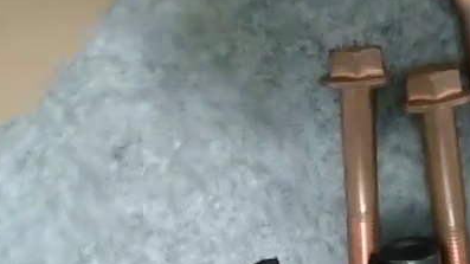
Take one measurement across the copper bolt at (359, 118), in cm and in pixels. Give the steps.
Actual size ≈ 5.9 cm
Edges: (350, 47), (377, 247)
Size in the image = √((377 − 350)² + (247 − 47)²) = 202 px
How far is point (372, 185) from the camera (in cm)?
15.2
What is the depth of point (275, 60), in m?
0.154
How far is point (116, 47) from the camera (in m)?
0.157
